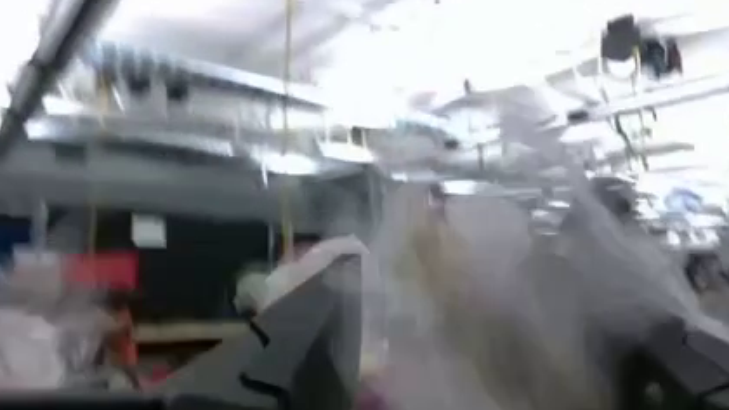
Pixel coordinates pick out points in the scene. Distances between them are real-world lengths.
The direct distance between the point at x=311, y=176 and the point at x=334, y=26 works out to 2.11 metres.
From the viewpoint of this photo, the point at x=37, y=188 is 4.54 metres away.
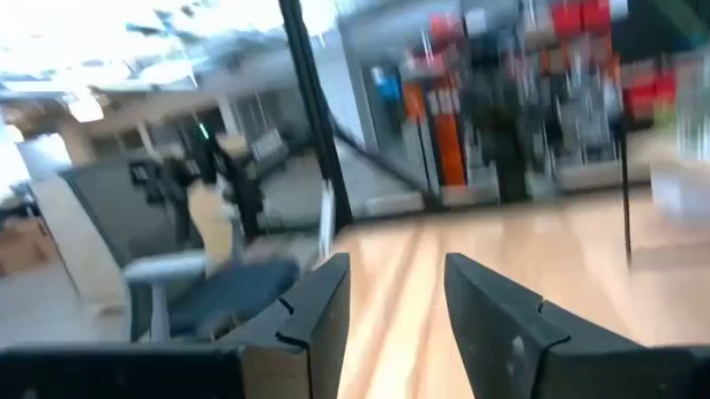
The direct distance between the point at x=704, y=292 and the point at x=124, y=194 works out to 1.54 metres.
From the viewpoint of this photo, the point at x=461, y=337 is 0.09 metres away.
